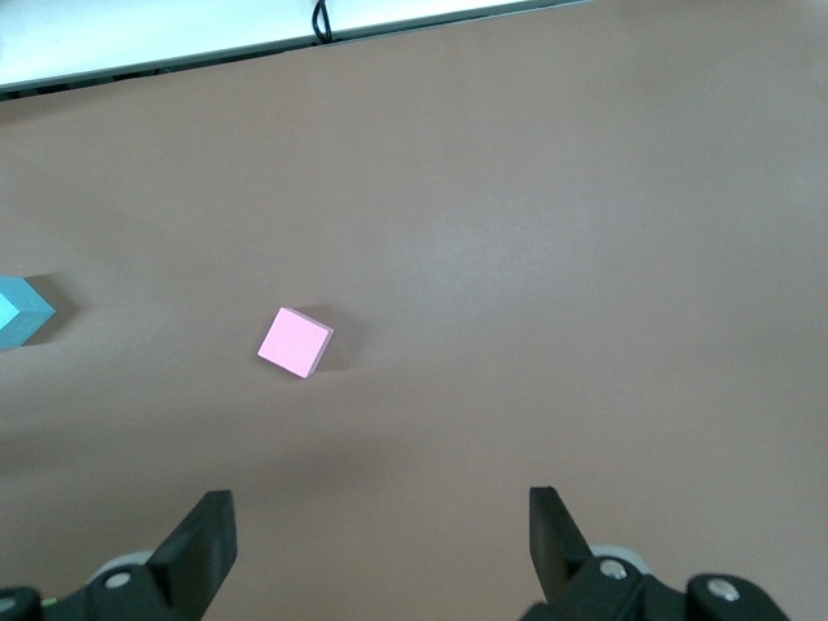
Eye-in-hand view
fingertip-to-loose pink cube distance (inches):
16.3
